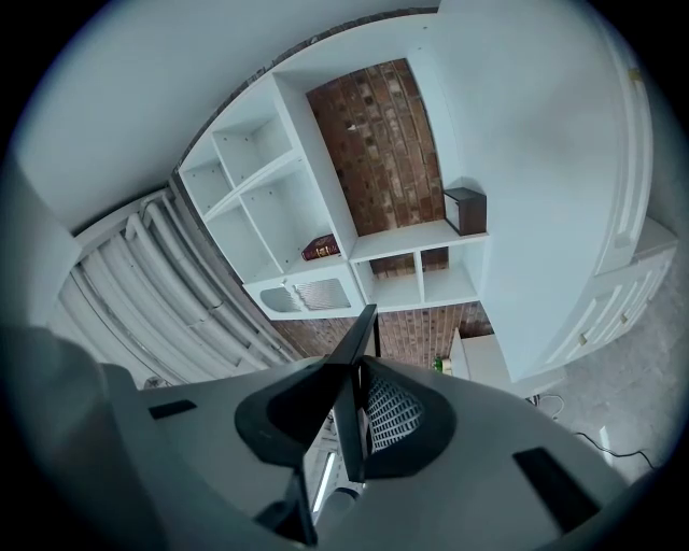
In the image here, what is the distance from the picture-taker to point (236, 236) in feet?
2.618

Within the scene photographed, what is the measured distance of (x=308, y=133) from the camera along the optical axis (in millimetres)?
440

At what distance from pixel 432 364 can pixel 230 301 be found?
6.992ft

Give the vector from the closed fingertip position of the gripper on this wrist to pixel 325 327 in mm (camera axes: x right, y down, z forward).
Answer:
(-187, 433, 1358)

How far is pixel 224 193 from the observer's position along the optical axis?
725 mm

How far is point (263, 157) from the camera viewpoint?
2.050 ft

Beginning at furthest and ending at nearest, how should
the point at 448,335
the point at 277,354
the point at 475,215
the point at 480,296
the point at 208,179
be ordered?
the point at 277,354 → the point at 448,335 → the point at 208,179 → the point at 480,296 → the point at 475,215

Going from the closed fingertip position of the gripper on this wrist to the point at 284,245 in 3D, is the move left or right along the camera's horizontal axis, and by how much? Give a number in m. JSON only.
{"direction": "left", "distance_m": 0.288}

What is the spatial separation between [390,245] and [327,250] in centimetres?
26.2

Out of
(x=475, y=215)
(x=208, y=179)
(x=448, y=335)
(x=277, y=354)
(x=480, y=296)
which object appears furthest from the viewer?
(x=277, y=354)

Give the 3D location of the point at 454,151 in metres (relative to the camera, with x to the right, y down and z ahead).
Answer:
(0.411, -0.473, 0.459)

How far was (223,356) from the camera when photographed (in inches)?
54.71

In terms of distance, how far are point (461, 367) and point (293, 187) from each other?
5.088 feet

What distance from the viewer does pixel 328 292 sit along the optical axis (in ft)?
2.338

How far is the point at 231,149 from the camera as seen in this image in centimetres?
47.8

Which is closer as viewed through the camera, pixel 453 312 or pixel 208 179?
pixel 208 179

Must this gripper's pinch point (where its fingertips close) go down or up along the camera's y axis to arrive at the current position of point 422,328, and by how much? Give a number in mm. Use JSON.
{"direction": "down", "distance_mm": 372}

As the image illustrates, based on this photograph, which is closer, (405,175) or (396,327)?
(405,175)

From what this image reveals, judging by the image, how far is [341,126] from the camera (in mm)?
556

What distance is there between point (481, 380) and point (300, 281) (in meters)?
1.194

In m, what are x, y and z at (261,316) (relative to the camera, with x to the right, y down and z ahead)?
(-0.939, 0.456, 1.639)

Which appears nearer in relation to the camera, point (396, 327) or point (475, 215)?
point (475, 215)

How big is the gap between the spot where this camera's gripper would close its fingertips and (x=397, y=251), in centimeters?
48.8

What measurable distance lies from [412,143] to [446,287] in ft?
2.115

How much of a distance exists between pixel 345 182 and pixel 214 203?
2.250ft

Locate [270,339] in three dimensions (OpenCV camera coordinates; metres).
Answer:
(-0.830, 0.703, 1.621)

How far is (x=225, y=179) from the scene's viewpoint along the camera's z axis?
2.375ft
